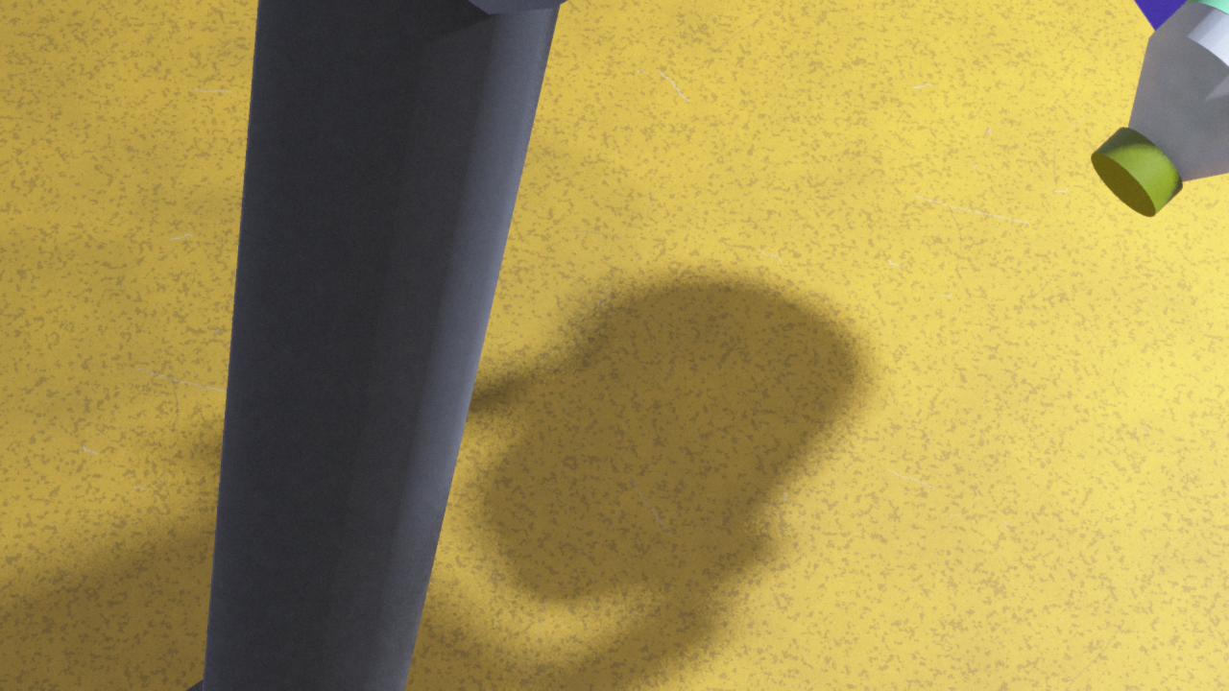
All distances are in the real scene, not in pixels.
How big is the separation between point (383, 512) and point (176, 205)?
50.2cm

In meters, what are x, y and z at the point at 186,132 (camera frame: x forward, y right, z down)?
(0.911, -0.191, -0.095)

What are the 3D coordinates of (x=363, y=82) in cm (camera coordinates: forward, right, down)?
(32.3, -4.0, -4.2)

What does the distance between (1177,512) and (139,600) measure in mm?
422

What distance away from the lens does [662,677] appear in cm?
78.0

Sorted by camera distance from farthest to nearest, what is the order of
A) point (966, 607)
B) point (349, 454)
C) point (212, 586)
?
point (966, 607) → point (212, 586) → point (349, 454)

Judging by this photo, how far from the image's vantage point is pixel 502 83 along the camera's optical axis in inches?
13.03

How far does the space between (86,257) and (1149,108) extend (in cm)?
44.2

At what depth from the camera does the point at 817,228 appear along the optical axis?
0.920 meters

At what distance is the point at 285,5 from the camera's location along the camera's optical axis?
0.322 m

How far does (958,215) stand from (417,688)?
34.3 centimetres

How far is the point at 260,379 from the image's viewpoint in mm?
389

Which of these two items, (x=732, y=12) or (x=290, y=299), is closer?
(x=290, y=299)

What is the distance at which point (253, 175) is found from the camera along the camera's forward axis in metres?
0.358

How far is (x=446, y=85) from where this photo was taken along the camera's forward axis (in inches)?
12.76

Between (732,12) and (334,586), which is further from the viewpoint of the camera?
(732,12)

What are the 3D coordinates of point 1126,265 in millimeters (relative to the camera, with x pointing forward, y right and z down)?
(928, 232, -36)

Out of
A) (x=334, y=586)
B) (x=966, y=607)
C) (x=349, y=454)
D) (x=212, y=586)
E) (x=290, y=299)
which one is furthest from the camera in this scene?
(x=966, y=607)

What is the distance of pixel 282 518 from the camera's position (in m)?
0.416

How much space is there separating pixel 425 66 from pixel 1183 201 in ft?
2.303

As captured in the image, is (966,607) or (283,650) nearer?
(283,650)

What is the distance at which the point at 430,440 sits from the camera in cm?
40.4

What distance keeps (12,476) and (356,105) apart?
518mm
